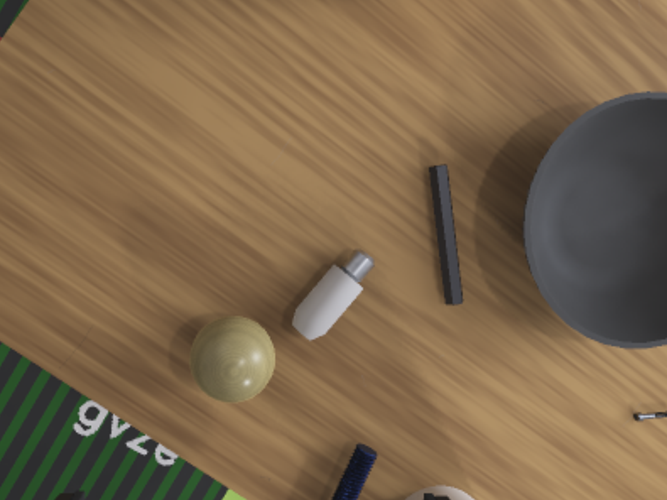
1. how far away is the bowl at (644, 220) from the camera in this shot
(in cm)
30.6 cm
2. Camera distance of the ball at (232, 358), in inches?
9.2 in
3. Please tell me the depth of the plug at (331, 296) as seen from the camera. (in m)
0.263 m
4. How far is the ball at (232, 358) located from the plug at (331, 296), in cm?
5.7 cm
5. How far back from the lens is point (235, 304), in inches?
10.7 in
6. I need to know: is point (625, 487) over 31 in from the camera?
no
